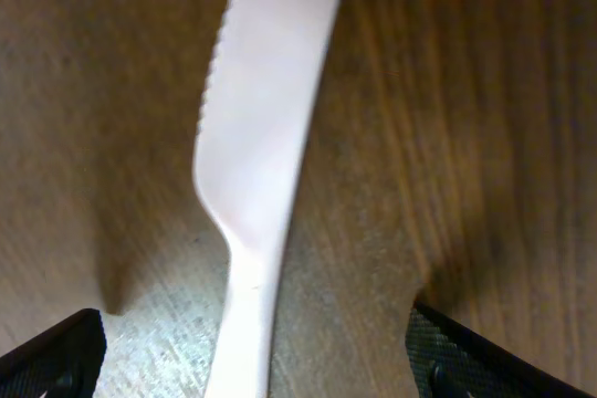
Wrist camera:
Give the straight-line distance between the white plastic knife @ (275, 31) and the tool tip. 2.8 in
